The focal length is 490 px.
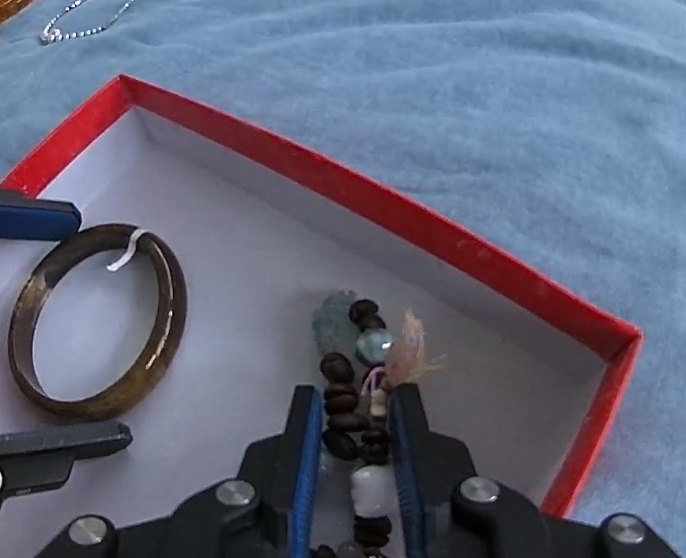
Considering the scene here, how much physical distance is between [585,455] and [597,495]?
32 mm

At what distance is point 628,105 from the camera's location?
0.578ft

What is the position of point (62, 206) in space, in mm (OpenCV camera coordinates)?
(-103, -26, 156)

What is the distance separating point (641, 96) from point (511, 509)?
0.19 meters

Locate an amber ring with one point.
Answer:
[12, 1]

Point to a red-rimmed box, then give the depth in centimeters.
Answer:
[361,190], 12.9 centimeters

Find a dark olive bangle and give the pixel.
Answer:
(99, 406)

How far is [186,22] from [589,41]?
8.61 inches

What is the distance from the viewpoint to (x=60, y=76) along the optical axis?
0.727 ft

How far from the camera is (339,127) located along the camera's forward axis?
18.4 centimetres

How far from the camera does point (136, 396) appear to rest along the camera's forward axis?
13.5cm

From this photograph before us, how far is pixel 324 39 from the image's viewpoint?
0.22 metres

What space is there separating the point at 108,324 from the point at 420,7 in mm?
214

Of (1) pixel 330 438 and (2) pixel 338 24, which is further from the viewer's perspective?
(2) pixel 338 24

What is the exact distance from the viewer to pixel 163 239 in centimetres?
16.6

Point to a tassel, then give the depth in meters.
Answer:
[408, 351], 0.130 meters

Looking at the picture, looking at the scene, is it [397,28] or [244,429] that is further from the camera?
[397,28]

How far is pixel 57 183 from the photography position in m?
0.17

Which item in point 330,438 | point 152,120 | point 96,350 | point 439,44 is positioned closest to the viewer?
point 330,438

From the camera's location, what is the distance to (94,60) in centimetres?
22.5

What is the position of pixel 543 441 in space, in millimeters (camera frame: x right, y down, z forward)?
(53, 43, 116)
